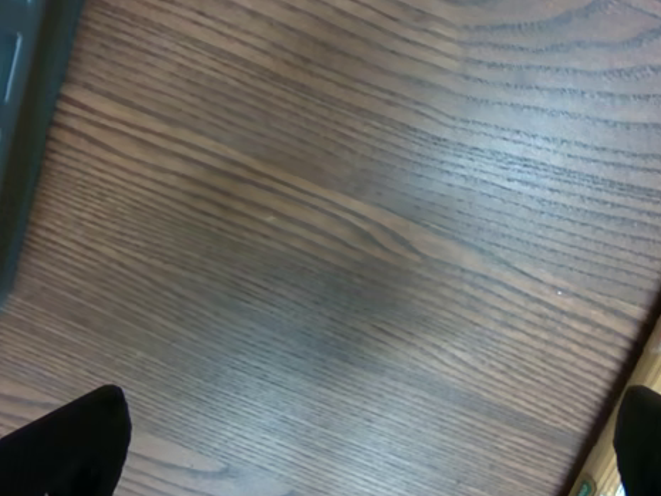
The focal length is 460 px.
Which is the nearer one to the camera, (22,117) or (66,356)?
(22,117)

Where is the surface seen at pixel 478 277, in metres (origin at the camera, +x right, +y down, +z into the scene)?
(0.072, 0.015, 0.220)

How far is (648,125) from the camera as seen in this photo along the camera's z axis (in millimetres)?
197

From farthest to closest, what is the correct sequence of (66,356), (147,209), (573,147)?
(66,356) → (147,209) → (573,147)

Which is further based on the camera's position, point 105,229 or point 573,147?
point 105,229

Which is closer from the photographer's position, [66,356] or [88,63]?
[88,63]

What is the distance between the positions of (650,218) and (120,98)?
25.6 centimetres

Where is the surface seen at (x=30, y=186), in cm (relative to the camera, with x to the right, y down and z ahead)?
(-14.4, -3.0, 23.3)

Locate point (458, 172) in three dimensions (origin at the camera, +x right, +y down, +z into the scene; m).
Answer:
(0.060, -0.035, 0.212)

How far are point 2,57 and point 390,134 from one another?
0.157 metres

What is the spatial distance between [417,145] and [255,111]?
77 mm

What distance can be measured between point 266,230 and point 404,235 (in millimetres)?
67

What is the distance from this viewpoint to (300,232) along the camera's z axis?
22.6 cm

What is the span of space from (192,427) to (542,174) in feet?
0.728

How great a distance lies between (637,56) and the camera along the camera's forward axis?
193mm

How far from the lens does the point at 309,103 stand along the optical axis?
21.4 cm

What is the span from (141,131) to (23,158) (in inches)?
2.14

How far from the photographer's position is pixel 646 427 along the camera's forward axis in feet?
0.242

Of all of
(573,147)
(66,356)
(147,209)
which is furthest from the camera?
(66,356)

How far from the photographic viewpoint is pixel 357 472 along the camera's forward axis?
24.9 centimetres

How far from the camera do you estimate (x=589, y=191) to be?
206 millimetres

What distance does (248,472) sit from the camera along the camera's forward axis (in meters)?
0.257

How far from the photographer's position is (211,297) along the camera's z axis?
23.8cm
